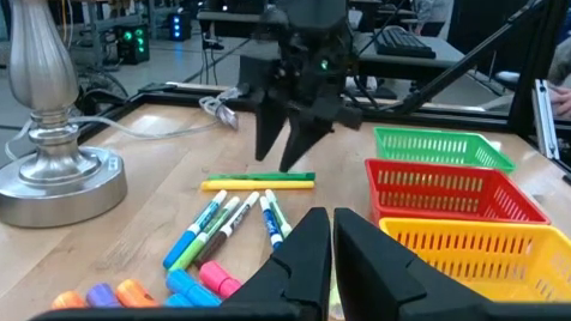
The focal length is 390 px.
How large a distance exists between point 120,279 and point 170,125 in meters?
0.377

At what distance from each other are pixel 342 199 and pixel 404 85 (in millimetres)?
699

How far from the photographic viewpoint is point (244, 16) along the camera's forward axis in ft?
3.613

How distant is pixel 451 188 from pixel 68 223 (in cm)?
41.0

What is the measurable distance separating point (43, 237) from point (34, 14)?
20.8cm

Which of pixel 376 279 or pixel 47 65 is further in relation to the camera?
pixel 47 65

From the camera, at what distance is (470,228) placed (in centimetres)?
32.2

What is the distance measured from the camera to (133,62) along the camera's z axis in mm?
4393

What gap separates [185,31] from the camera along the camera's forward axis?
16.856ft

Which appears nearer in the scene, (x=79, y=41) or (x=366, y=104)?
(x=366, y=104)

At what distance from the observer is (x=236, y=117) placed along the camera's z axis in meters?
0.663

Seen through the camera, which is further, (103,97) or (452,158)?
(103,97)

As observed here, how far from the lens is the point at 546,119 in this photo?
0.648m

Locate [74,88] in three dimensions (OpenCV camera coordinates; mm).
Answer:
(-213, -74, 392)

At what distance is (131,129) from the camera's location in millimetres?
638

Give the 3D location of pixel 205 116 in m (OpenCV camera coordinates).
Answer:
(-0.146, -0.081, 0.714)

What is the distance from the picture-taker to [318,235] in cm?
8.6

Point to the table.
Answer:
(529,188)
